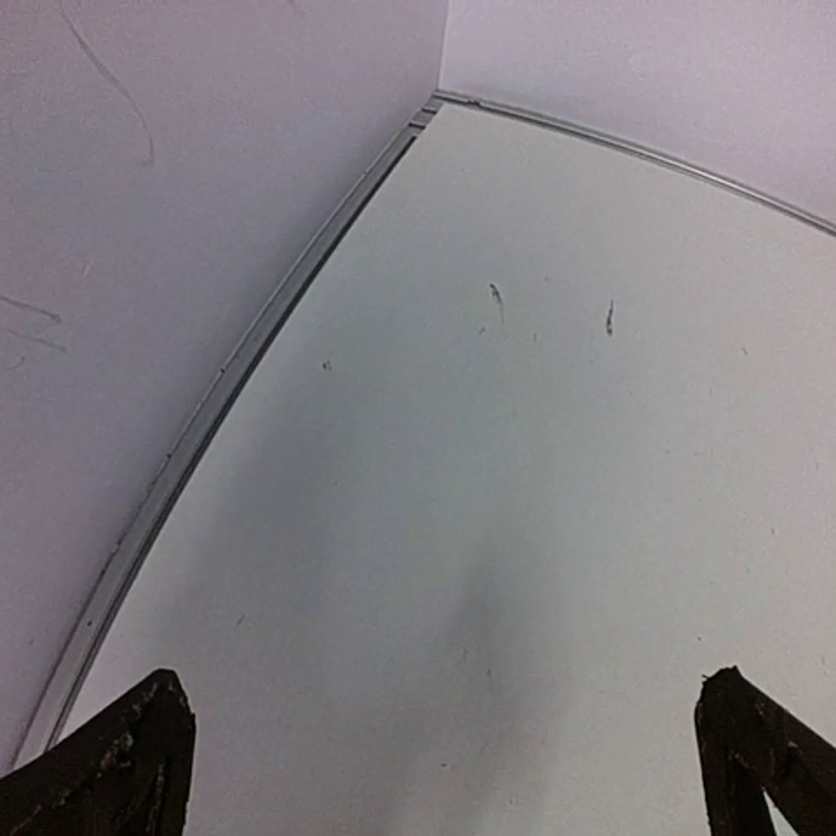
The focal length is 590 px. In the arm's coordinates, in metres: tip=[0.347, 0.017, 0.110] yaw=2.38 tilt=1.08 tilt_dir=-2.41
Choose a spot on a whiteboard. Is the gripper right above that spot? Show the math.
Whiteboard: at (575, 443)
Where the gripper would land: (408, 744)
Error right in the image ≈ 0.072 m
Error up in the image ≈ 0.129 m
Image right, in the arm's axes = (cos(yaw), sin(yaw)) = (cos(2.38), sin(2.38)) = (-0.724, 0.690)
Image up, in the arm's axes = (-sin(yaw), cos(yaw)) = (-0.690, -0.724)
Move = error right × image right + error up × image up = 0.072 × (-0.724, 0.690) + 0.129 × (-0.690, -0.724) = (-0.141, -0.044) m
New position = tip + move = (0.347, 0.017) + (-0.141, -0.044) = (0.206, -0.027) m
Length of the move = √((-0.141)² + (-0.044)²) = 0.148 m
Lined up (within 0.02 m)? 0.148 ≥ 0.02, so no
